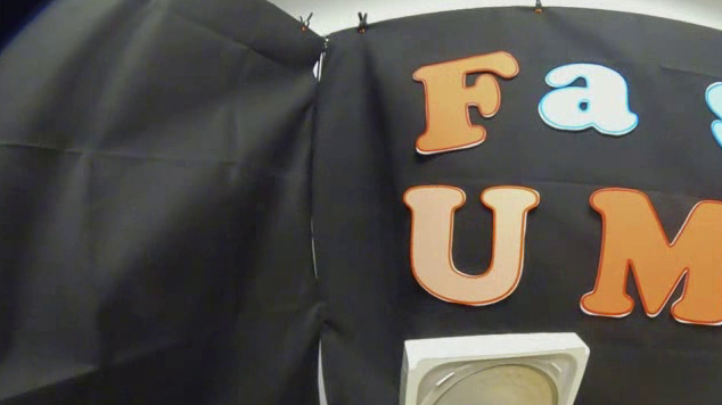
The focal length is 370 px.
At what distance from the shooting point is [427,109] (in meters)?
0.941

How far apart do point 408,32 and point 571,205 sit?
2.552ft

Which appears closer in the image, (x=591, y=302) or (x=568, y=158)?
(x=591, y=302)

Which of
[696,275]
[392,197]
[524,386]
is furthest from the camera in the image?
[392,197]

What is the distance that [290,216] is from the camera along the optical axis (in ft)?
3.252

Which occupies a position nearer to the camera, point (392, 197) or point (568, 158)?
point (568, 158)

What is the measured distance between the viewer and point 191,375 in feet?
2.073

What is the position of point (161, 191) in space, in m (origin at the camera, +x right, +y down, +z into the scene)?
(-0.413, -0.052, 0.674)

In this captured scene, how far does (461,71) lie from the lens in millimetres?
914

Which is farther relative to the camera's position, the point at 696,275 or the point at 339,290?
the point at 339,290

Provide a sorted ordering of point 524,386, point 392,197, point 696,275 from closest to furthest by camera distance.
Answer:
1. point 524,386
2. point 696,275
3. point 392,197

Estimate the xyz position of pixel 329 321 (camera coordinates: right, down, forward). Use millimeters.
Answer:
(-99, 374, 983)

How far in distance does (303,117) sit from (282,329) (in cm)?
68.6

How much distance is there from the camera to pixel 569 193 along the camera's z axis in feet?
2.303

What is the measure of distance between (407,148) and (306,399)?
0.831 metres

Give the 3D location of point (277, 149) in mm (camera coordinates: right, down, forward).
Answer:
(-232, -171, 983)

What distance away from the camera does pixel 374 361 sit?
0.924 m

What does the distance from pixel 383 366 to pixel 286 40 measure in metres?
1.160

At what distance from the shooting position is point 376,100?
1.063 meters

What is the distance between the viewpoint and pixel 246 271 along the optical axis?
0.833 metres

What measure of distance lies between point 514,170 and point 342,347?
0.709 metres

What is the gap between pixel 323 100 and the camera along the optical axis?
1.124 meters

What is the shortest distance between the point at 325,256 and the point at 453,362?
71.7cm
